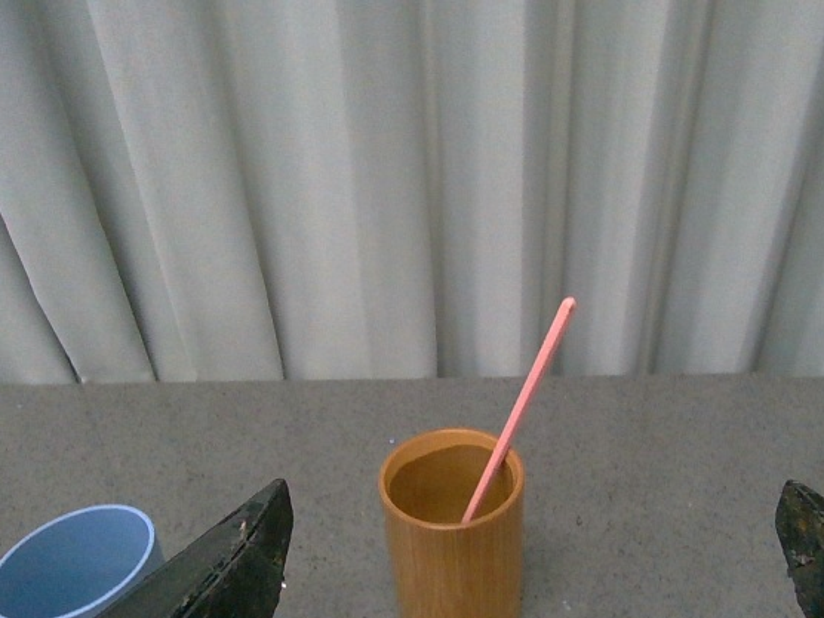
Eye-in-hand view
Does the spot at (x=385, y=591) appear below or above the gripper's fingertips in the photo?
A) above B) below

B

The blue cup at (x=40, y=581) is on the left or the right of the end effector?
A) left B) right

A

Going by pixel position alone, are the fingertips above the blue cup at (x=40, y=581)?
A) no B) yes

B

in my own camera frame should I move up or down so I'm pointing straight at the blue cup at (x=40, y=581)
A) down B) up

A

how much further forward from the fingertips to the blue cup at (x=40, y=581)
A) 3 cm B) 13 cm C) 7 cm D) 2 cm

B

